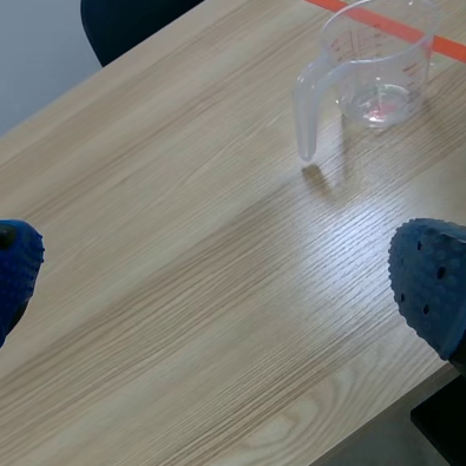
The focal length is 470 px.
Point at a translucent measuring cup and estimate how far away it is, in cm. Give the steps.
Location: (376, 91)
Edges: (339, 12), (386, 125)
Size in pixels = sqrt((386 - 339)^2 + (125 - 12)^2) = 122 px
Physical size ≈ 11.0 cm
Depth = focal length * physical size / size in pixels = 470 * 11.0 / 122 = 42.4 cm
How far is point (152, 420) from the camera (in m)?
0.34
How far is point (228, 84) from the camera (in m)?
0.55
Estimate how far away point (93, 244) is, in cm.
47.3
